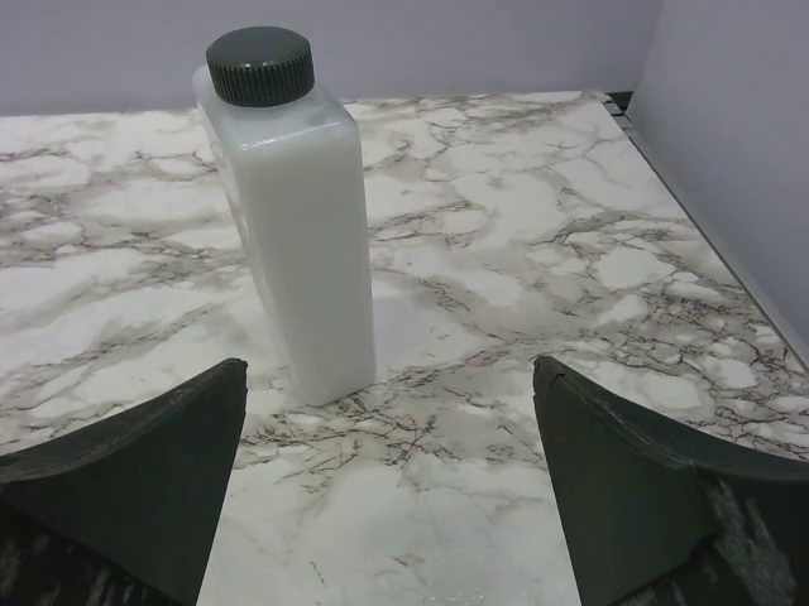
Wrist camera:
* **sideways offset of the bare marble near (529, 239) from fingertips (centimetres; use signs: + is right):** 10
* **sideways offset of the black cap near (259, 66) from fingertips (centimetres; use signs: + is right):** -4
* **the black cap near (259, 66) along-axis offset from fingertips (centimetres):** 8
* **end effector approach distance the bare marble near (529, 239) (centimetres):** 20
